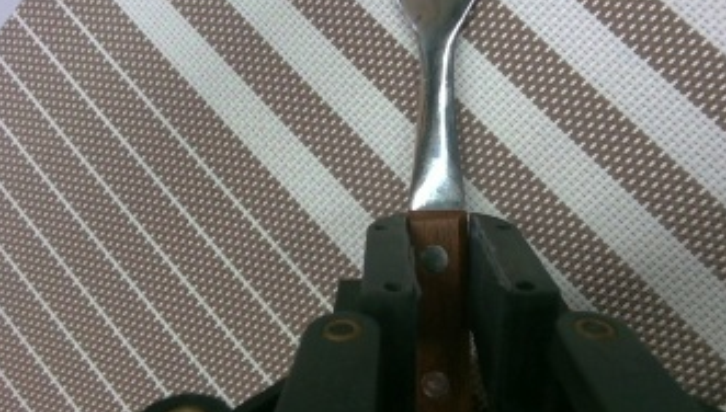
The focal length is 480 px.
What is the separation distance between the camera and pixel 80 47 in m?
0.14

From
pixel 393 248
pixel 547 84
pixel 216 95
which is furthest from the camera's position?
pixel 216 95

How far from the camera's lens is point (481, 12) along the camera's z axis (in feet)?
0.36

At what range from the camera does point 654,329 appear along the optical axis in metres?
0.10

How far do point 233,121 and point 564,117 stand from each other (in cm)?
8.3

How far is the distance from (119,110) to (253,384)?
8.4 centimetres

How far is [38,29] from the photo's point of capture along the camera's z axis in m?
0.15

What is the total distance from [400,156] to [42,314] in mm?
113

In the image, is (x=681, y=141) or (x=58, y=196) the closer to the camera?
(x=681, y=141)

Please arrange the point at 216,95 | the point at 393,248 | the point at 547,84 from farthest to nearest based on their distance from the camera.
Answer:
the point at 216,95
the point at 547,84
the point at 393,248

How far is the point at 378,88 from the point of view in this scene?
0.389 ft

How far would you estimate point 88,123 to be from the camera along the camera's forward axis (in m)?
0.14

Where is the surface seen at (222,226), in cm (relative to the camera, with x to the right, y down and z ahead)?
(-3.7, 0.6, 12.9)

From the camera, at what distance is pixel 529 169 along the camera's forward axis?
10.8cm

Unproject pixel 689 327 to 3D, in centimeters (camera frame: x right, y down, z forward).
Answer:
(7.1, 2.6, 9.7)

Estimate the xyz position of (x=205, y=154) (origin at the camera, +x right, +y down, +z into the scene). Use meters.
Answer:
(-0.042, -0.014, 0.131)

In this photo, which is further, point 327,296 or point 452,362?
point 327,296

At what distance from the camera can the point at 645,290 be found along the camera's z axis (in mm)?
100

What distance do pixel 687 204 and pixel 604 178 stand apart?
1.8cm

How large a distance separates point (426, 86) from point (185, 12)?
0.07m

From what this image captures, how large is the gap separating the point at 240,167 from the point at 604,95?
0.298ft

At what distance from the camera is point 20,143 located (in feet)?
0.48

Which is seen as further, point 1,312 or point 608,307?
point 1,312
